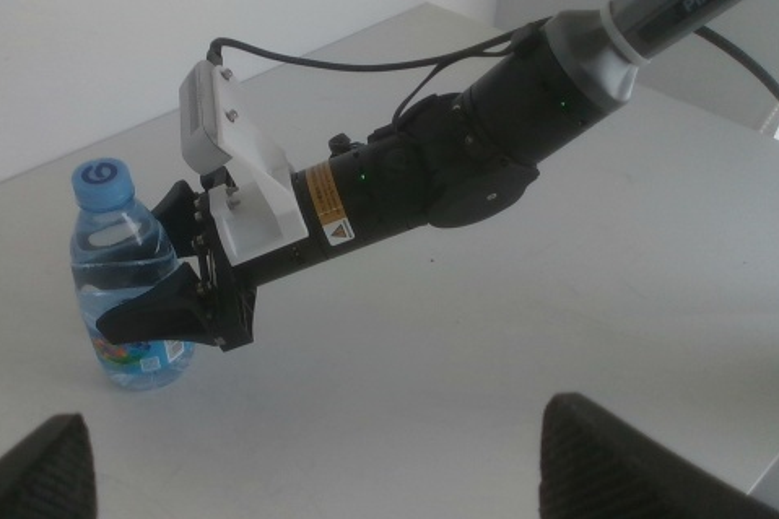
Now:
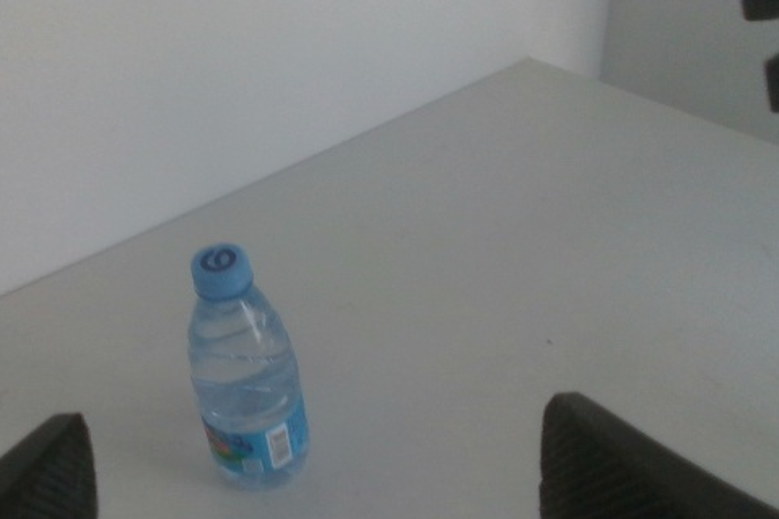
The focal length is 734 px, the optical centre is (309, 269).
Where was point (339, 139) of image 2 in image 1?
[234, 69]
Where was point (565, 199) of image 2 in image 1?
hidden
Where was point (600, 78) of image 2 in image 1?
[490, 18]
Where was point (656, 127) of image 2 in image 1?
hidden
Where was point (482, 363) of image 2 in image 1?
[361, 278]
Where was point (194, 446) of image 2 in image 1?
[86, 359]
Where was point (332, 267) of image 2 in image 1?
hidden
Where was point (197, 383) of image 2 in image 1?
[84, 292]
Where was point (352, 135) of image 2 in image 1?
[247, 66]
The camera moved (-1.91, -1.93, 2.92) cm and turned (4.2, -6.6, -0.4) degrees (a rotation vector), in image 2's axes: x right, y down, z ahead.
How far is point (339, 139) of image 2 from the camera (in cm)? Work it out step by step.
Same point in image 1: (234, 69)
Lens distortion: small
Corrected for the turn = (234, 69) rotated by (-4.2, 6.6, 0.4) degrees = (321, 126)
Disparity in x = 321 − 339 = -18 px
Pixels from centre = 321 − 309 = 12 px
Depth = (focal length × move right − pixels from centre × move ahead) / disparity = (734 × (-1.91) − 12 × 2.92) / (-18) = (-1401.94 − 35.04) / (-18) = -1436.98 / (-18) = 79.8 cm
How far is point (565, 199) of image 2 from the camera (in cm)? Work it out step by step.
Same point in image 1: hidden, so can't triangulate
Depth ≈ 67.5 cm
